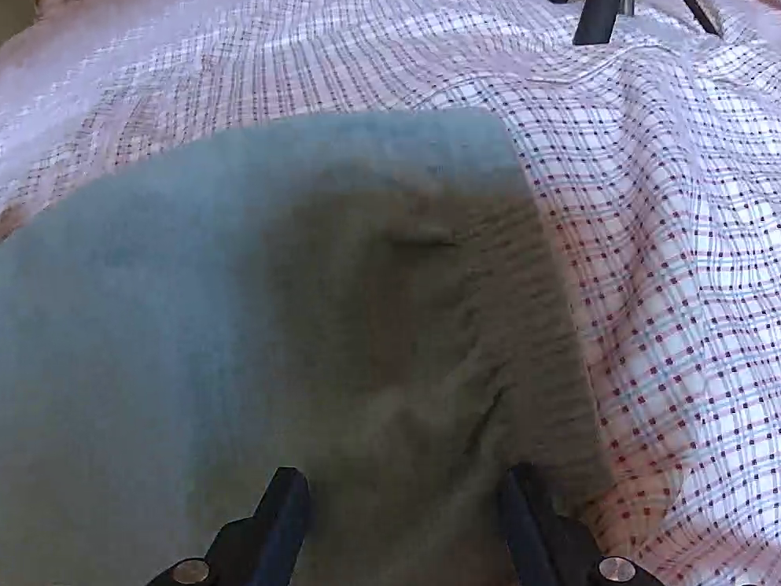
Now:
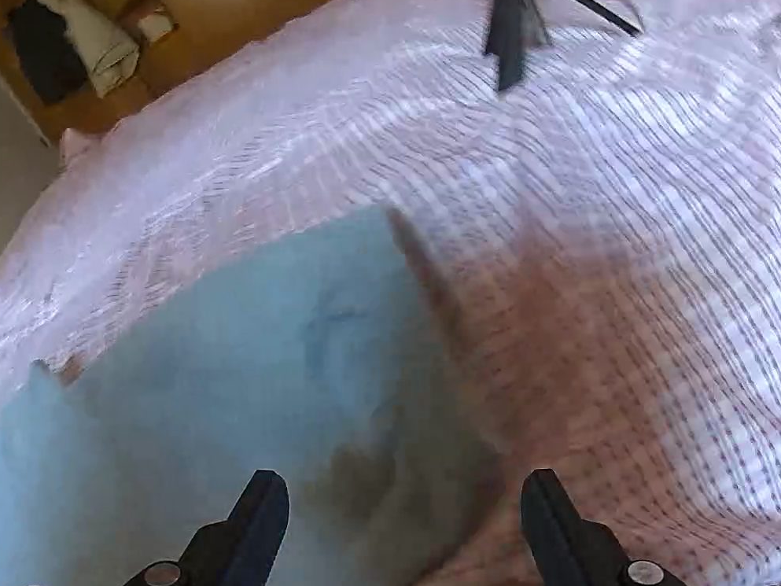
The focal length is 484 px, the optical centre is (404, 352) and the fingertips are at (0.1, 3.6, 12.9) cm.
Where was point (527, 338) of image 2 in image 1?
[621, 317]
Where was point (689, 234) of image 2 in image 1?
[773, 254]
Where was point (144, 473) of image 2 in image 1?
[80, 376]
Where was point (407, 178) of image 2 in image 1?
[496, 89]
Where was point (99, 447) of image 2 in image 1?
[25, 328]
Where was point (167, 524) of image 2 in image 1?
[113, 450]
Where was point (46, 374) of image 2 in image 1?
out of view
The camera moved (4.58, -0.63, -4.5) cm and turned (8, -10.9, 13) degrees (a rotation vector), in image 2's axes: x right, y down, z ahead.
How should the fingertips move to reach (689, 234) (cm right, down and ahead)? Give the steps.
Match in image 1: (773, 254)
Lens distortion: too large to triangulate
Depth: about 16.7 cm
Right of the camera: about 11.5 cm
Down from the camera: about -4.8 cm
From the fingertips = (right, down, depth) - fingertips = (11.5, -4.8, 16.7) - (0.1, 3.6, 12.9) = (11.4, -8.4, 3.8) cm
Between the fingers? no
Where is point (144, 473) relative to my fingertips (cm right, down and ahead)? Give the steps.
Match in image 1: (80, 376)
Lens distortion: significant, but it mostly cancels in the depth
Without the rotation = (80, 376) rotated by (-8, 10.9, -13) degrees = (212, 496)
Disparity in x = 212 - 144 = 68 px
Pixels from centre = 212 - 404 = -192 px
Depth = (focal length * move right - pixels from centre * move ahead) / disparity = (484 * 4.58 - (-192) * (-4.5)) / 68 = (2216.72 - 864) / 68 = 1352.72 / 68 = 19.9 cm
Right of the camera: about -12.2 cm
Down from the camera: about 5.7 cm
From the fingertips = (right, down, depth) - fingertips = (-12.2, 5.7, 19.9) - (0.1, 3.6, 12.9) = (-12.3, 2.1, 7.0) cm
Between the fingers? no
